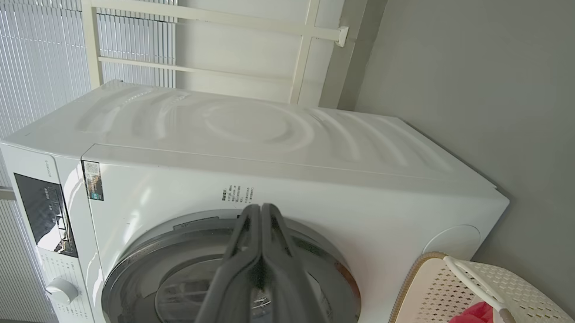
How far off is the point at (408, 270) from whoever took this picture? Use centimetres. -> Estimated at 54.8 cm.
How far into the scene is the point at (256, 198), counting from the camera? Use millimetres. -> The camera is 439 mm from the point at (256, 198).
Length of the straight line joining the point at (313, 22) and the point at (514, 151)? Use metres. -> About 0.933 m apart.
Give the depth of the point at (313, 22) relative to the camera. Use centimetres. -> The camera is 125.2 cm from the point at (313, 22).
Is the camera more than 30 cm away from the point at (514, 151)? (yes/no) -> Yes.
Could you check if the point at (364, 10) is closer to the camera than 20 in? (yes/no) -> No.
